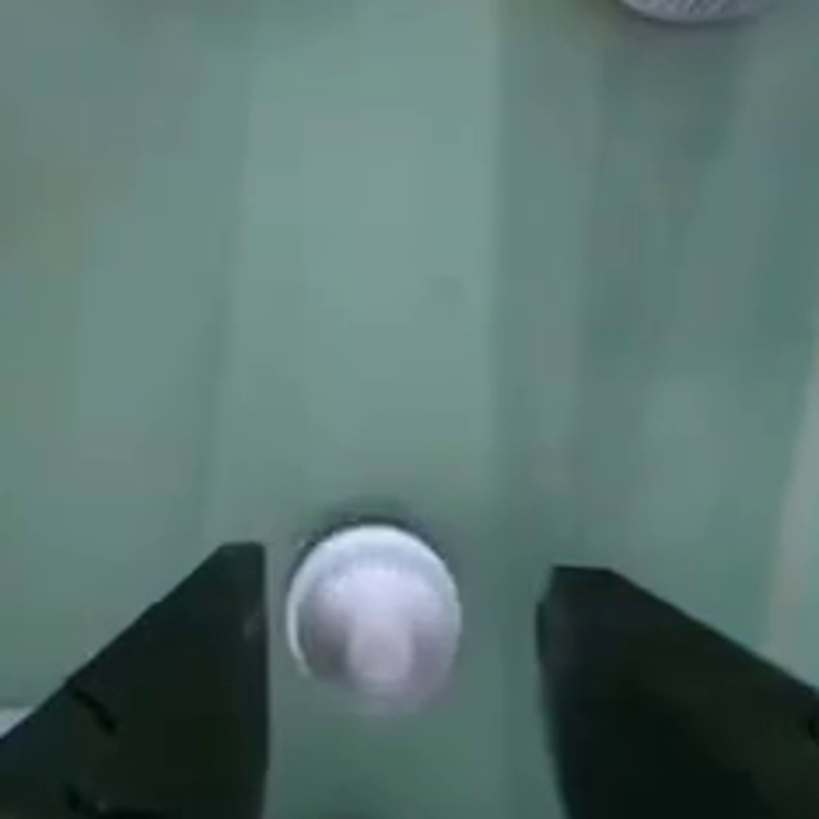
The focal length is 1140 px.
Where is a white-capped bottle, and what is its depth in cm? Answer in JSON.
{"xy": [376, 607], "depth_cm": 10.0}
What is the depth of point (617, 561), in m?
0.142
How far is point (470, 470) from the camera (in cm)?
14.3
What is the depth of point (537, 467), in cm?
14.2
